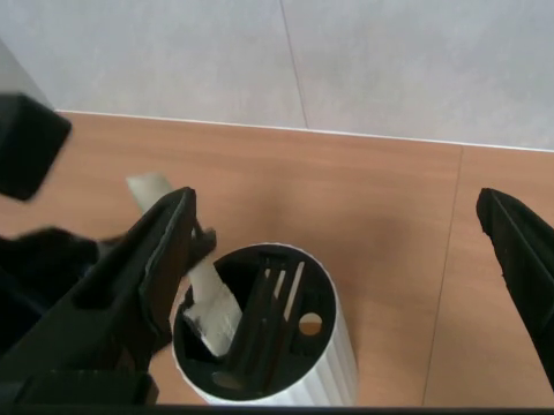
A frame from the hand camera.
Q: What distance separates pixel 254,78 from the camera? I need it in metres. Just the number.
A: 0.747
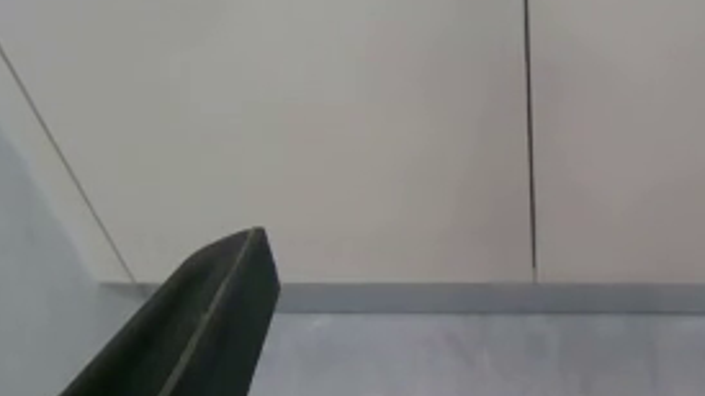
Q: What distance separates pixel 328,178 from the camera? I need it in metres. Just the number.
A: 0.794
